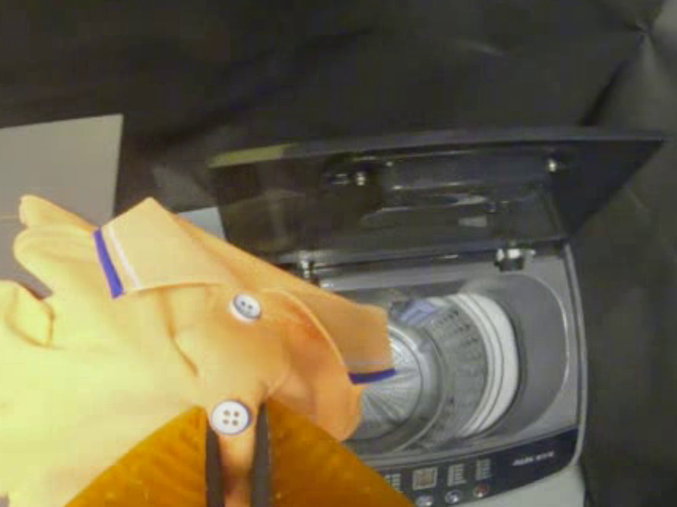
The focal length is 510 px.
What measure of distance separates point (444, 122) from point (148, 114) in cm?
57.5

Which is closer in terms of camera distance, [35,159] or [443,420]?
[35,159]

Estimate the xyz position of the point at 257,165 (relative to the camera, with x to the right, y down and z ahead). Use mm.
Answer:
(-50, -63, 311)

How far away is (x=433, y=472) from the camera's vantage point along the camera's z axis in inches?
19.24

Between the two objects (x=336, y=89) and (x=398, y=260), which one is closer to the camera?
(x=398, y=260)

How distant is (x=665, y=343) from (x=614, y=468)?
430 millimetres

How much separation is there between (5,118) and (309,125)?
0.594 meters

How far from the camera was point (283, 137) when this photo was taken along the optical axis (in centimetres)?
105.1

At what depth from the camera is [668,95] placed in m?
0.607

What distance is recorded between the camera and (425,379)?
518 mm

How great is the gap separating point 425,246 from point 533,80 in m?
0.513

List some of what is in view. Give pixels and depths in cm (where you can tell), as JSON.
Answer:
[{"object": "open washing machine", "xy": [484, 374], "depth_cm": 52.5}, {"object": "small shirt", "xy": [151, 343]}]

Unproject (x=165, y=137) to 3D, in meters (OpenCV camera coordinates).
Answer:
(-0.338, -0.264, 0.946)

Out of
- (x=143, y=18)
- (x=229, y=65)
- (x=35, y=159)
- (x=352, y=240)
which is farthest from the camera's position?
(x=229, y=65)

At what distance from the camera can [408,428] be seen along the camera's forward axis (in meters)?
0.502

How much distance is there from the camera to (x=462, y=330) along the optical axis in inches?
20.94

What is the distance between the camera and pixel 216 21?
619mm

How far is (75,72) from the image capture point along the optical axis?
2.093 ft
